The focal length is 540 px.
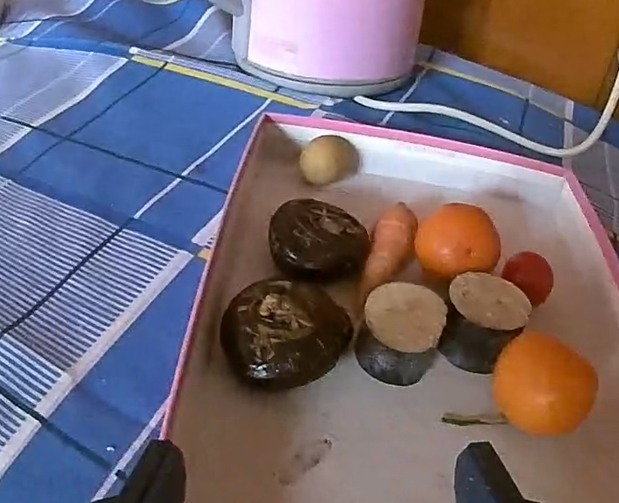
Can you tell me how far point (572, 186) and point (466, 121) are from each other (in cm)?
11.3

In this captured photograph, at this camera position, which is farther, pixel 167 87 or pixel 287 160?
pixel 167 87

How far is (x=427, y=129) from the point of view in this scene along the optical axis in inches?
14.21

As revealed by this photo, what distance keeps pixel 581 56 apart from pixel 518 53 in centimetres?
6.4

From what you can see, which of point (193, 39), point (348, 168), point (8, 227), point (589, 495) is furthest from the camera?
point (193, 39)

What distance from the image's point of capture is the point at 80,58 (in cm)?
40.4

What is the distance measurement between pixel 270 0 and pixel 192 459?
0.298 meters

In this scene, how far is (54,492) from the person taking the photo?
5.96 inches

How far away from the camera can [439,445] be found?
0.601ft

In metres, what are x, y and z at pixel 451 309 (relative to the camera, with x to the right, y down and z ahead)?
(0.055, 0.022, 0.203)

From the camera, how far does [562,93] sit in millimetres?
483

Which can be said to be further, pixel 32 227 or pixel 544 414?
pixel 32 227

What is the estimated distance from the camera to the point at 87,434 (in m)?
0.170

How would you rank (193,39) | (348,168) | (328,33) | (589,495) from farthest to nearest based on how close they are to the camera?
(193,39) → (328,33) → (348,168) → (589,495)

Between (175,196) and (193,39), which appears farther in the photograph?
(193,39)

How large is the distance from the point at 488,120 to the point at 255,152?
8.24 inches

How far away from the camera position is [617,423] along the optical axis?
0.196 metres

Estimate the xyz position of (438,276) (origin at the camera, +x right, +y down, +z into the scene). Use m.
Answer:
(0.056, 0.010, 0.230)

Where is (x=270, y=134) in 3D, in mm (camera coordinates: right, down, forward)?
(-21, -65, 294)

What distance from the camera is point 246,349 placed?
18.4 cm

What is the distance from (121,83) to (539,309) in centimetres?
31.9

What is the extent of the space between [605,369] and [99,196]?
0.881 feet

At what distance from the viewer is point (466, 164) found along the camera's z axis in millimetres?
299
